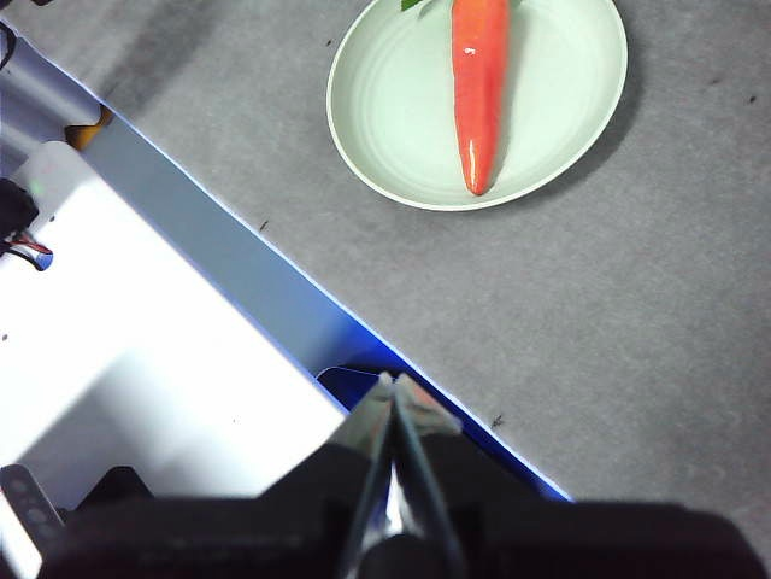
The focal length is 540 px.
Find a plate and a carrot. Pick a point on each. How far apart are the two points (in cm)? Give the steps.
Plate: pixel (398, 109), depth ≈ 39.7 cm
Carrot: pixel (478, 91), depth ≈ 35.5 cm
Difference across the image ≈ 5.2 cm
Depth difference = 39.7 − 35.5 = 4.2 cm
Total distance = √(difference across the image² + depth difference²) = √(5.2² + 4.2²) = 6.7 cm
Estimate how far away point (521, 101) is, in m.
0.370
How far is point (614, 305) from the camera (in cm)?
31.9
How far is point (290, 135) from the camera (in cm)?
41.9
